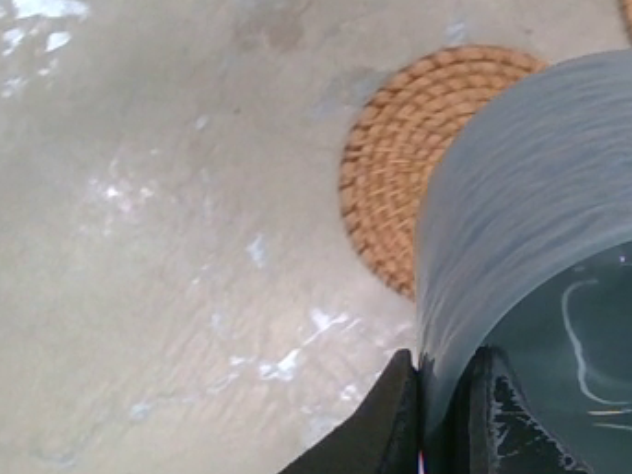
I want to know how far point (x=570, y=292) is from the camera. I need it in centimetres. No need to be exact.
About 17cm.
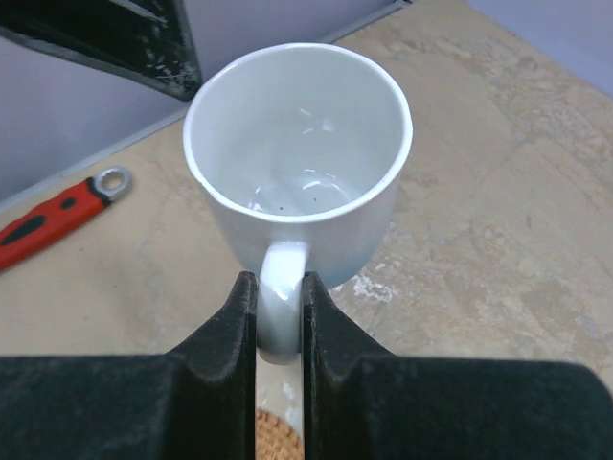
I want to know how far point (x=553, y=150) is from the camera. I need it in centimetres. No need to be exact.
About 40cm.
